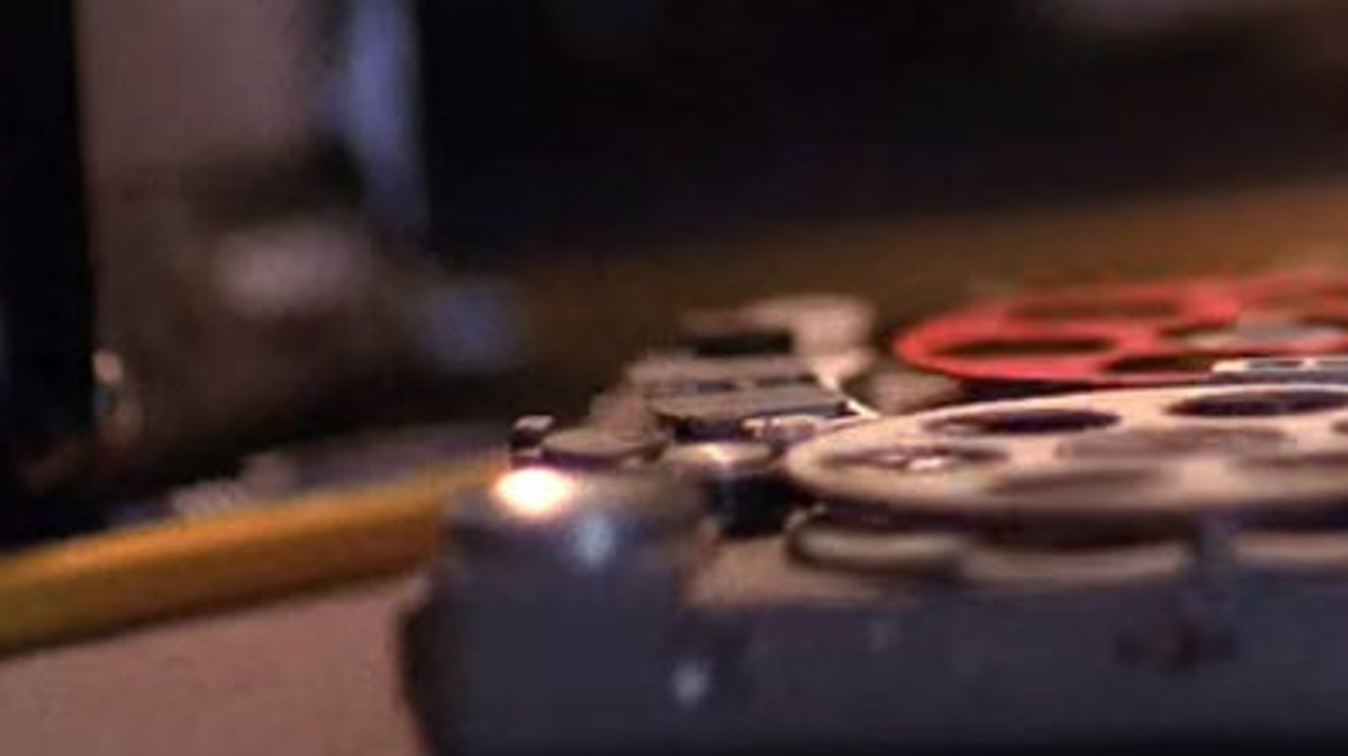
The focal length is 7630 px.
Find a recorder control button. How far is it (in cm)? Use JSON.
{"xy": [573, 522], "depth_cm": 57.7}
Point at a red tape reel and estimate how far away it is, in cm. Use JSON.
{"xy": [1247, 325], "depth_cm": 67.7}
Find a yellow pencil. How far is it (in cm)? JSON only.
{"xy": [151, 570], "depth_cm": 66.3}
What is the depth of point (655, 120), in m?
0.896
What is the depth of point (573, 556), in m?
0.578
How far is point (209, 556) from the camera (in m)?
0.667
